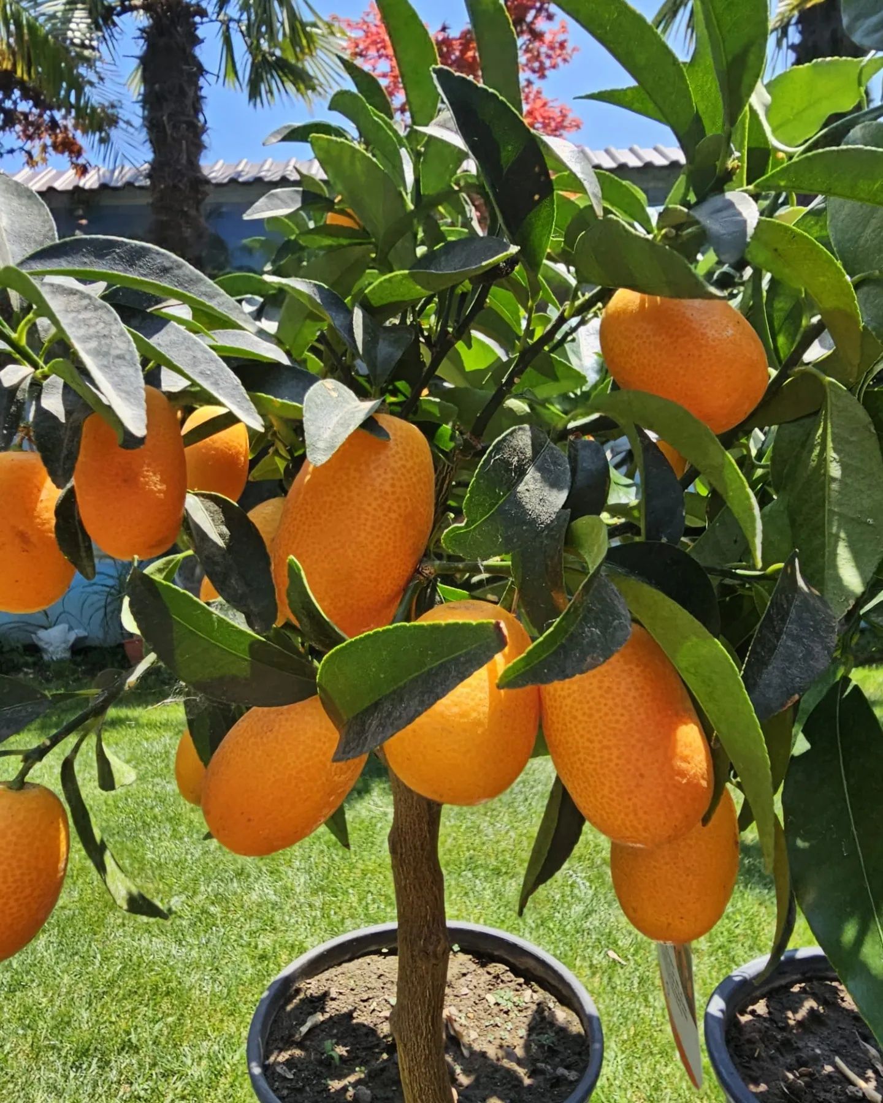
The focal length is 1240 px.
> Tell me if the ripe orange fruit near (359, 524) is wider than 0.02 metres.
yes
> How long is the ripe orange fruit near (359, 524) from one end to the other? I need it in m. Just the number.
0.051
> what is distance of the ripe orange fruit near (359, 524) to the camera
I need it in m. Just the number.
0.295
